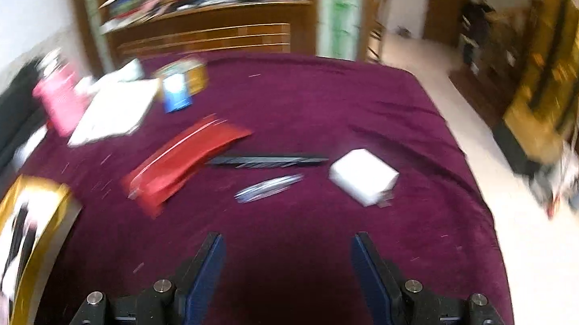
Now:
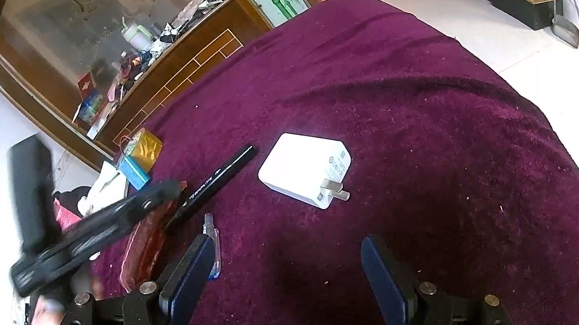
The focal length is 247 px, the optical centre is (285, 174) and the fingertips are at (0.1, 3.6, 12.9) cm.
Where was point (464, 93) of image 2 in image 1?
[461, 188]
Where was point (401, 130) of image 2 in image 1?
[419, 187]
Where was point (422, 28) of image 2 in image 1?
[449, 137]
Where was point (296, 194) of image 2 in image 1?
[353, 188]
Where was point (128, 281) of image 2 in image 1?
[143, 188]
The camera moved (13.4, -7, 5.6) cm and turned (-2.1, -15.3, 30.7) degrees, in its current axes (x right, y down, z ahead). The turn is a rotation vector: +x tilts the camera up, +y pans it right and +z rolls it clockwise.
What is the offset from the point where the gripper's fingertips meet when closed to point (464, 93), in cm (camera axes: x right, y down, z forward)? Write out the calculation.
In image 1: (461, 188)
Lens distortion: too large to triangulate
Estimated depth: about 14.4 cm
Right of the camera: about 13.7 cm
Down from the camera: about -6.2 cm
Offset = (right, down, depth) - fingertips = (13.7, -6.2, 14.4) - (0.1, 3.6, 12.9) = (13.6, -9.8, 1.5) cm
Would the fingertips close on that exact spot? no
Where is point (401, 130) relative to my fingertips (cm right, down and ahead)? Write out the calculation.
In image 1: (419, 187)
Lens distortion: too large to triangulate
Estimated depth: about 17.2 cm
Right of the camera: about 8.8 cm
Down from the camera: about -3.4 cm
Offset = (right, down, depth) - fingertips = (8.8, -3.4, 17.2) - (0.1, 3.6, 12.9) = (8.7, -7.0, 4.3) cm
Would the fingertips close on that exact spot? no
